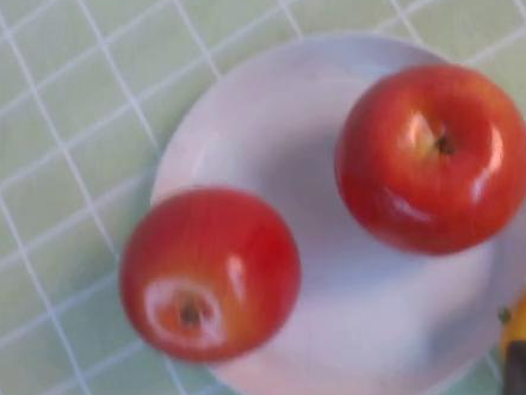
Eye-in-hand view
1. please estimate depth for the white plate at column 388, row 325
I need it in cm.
Roughly 34.3 cm
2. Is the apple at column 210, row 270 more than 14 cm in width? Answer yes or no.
No
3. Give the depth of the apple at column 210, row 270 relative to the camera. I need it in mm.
Roughly 286 mm
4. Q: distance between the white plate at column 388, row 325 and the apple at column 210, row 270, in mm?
Roughly 99 mm
